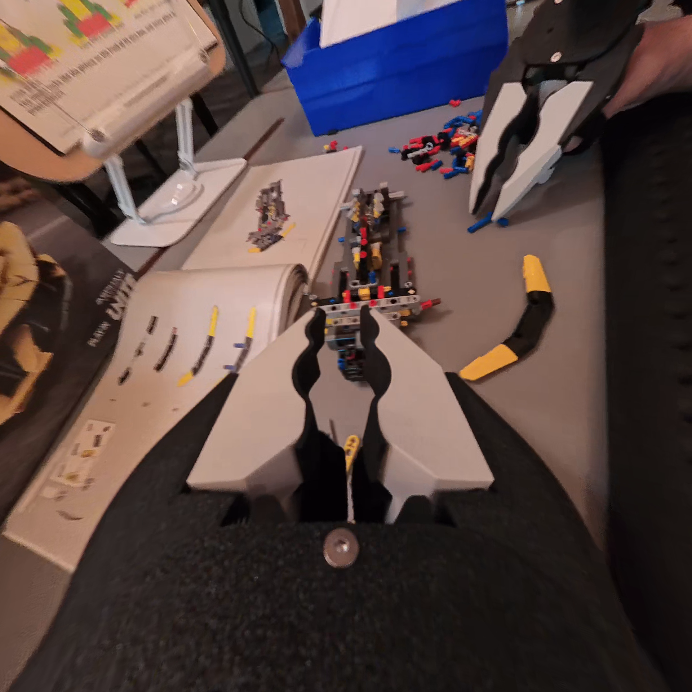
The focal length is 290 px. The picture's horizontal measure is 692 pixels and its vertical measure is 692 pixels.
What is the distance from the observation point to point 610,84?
202mm

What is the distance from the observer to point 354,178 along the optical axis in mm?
385

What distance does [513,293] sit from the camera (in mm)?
230

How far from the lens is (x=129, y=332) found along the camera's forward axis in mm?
300

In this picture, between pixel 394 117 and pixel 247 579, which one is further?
pixel 394 117

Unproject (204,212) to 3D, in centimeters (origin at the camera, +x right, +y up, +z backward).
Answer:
(-21.6, 20.3, -44.2)

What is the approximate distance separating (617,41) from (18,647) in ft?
1.85

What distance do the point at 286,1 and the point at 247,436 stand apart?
16.230 ft

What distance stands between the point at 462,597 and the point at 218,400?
0.07m

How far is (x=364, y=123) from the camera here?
0.46 m

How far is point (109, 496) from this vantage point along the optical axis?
0.745ft

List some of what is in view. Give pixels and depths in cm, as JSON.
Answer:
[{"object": "white stand", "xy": [176, 194], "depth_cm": 49.1}, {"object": "blue pin", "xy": [479, 222], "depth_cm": 27.3}, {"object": "half-built lego chassis", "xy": [368, 277], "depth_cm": 24.0}, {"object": "open instruction booklet", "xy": [194, 337], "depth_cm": 27.0}, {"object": "blue bin", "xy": [393, 71], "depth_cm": 39.6}, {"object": "dark set box", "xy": [41, 329], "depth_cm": 26.6}]

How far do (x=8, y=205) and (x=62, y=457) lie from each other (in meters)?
0.22

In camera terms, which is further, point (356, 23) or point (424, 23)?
point (356, 23)

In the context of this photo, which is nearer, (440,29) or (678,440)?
(678,440)

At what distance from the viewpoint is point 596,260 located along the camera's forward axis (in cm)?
22.6

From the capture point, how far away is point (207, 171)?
0.53 meters

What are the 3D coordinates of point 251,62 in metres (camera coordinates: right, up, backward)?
(-1.269, 3.823, -3.910)
